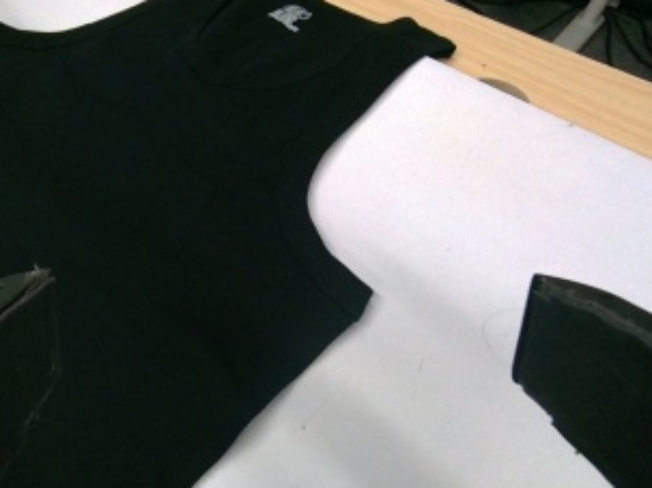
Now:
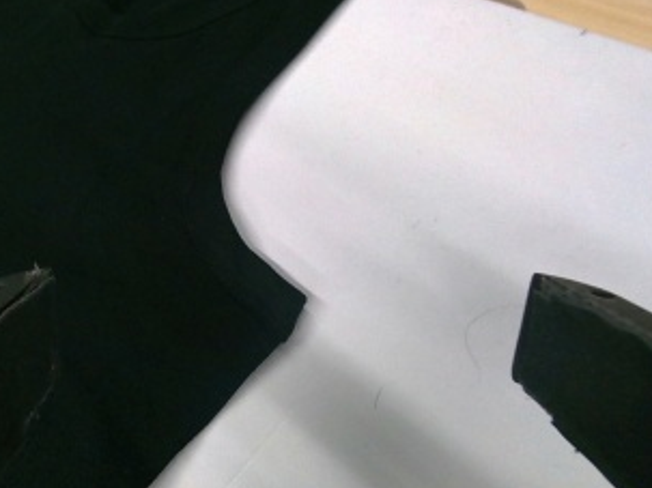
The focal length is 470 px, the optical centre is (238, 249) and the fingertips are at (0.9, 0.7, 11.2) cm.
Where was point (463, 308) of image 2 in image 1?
[482, 309]
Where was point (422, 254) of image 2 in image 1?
[453, 271]
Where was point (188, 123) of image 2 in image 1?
[280, 157]
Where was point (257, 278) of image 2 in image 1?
[335, 275]
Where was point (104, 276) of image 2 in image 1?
[218, 264]
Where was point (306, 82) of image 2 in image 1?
[368, 137]
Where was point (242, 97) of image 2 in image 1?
[320, 143]
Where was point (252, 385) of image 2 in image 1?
[331, 352]
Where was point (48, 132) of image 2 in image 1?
[167, 152]
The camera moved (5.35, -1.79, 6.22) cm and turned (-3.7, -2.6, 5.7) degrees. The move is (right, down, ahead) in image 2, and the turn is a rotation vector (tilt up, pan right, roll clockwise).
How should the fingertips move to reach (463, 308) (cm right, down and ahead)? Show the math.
Same point in image 1: (482, 309)
Lens distortion: small
Corrected for the turn = (482, 309) rotated by (3.7, 2.6, -5.7) degrees = (512, 253)
Shift in y = 253 − 308 = -55 px
Pixels from centre = 253 − 249 = 4 px
Depth = (focal length × move down − pixels from centre × move ahead) / shift = (470 × (-1.79) − 4 × 6.22) / (-55) = (-841.3 − 24.88) / (-55) = -866.18 / (-55) = 15.7 cm
Right of the camera = (x − centre x) × depth / focal length = (463 − 238) × 15.7 / 470 = 7.5 cm
Down from the camera = (y − centre y) × depth / focal length = (308 − 249) × 15.7 / 470 = 2.0 cm
Offset = (right, down, depth) − fingertips = (7.5, 2.0, 15.7) − (0.9, 0.7, 11.2) = (6.6, 1.3, 4.5) cm
Between the fingers? no
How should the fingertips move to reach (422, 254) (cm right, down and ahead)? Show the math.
Same point in image 1: (453, 271)
Lens distortion: small
Corrected for the turn = (453, 271) rotated by (3.7, 2.6, -5.7) degrees = (479, 218)
Shift in x = 479 − 422 = 57 px
Pixels from centre = 479 − 238 = 241 px
Depth = (focal length × move right − pixels from centre × move ahead) / shift = (470 × 5.35 − 241 × 6.22) / 57 = (2514.5 − 1499.02) / 57 = 1015.48 / 57 = 17.8 cm
Right of the camera = (x − centre x) × depth / focal length = (422 − 238) × 17.8 / 470 = 7.0 cm
Down from the camera = (y − centre y) × depth / focal length = (254 − 249) × 17.8 / 470 = 0.2 cm
Offset = (right, down, depth) − fingertips = (7.0, 0.2, 17.8) − (0.9, 0.7, 11.2) = (6.1, -0.5, 6.6) cm
Between the fingers? no
